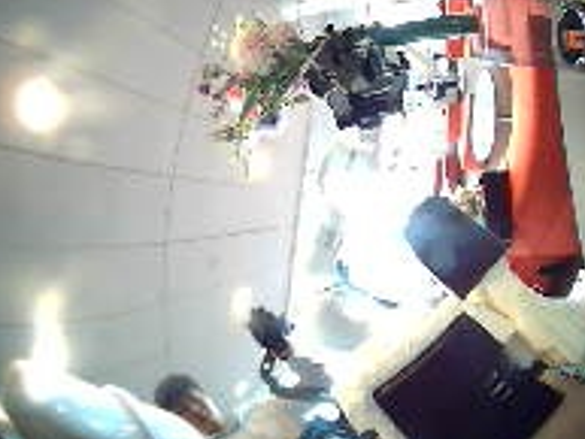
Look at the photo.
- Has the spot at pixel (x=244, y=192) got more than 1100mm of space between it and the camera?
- Yes.
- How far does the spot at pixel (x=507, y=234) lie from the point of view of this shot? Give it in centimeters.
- Its depth is about 77.2cm.
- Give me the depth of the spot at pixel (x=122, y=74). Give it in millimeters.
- Maybe 1234mm.
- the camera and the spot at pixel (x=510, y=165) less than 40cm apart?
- No.
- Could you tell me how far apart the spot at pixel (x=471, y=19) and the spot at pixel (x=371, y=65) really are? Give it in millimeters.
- 165mm or so.
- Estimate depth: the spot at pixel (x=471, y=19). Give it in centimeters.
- Roughly 17.2cm from the viewpoint.
